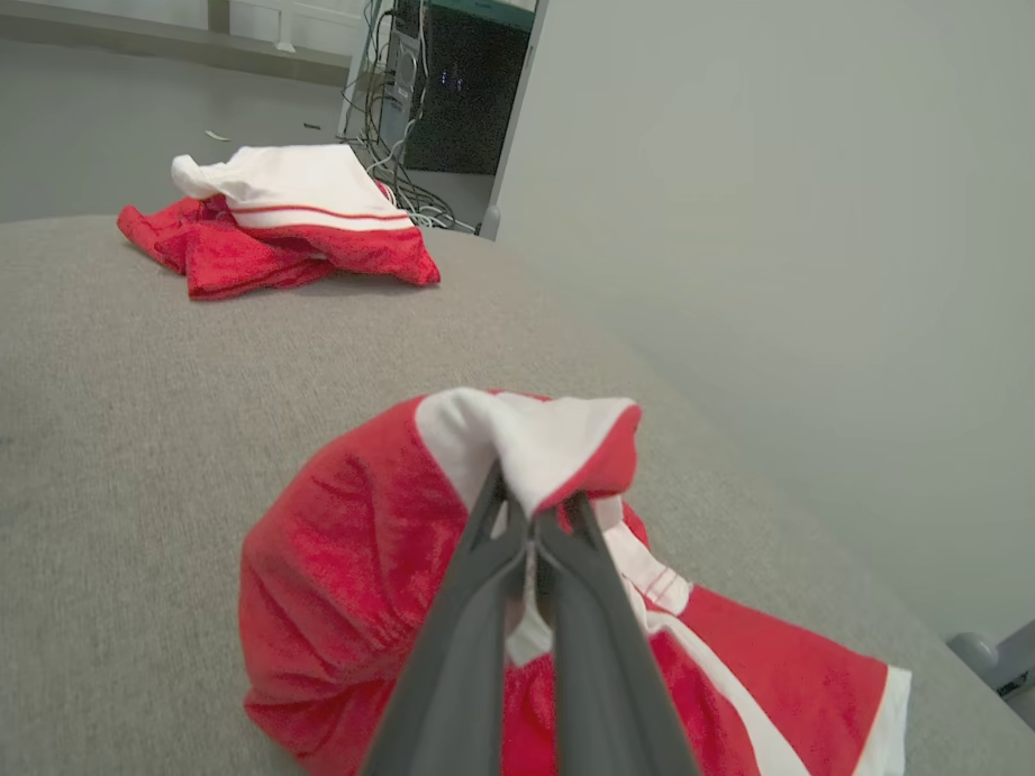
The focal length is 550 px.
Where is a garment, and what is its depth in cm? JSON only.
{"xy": [284, 218], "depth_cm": 35.7}
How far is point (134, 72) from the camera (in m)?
1.687
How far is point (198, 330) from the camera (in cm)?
33.2
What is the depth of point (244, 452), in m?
0.269
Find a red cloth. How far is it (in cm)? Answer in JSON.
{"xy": [230, 257], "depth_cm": 35.9}
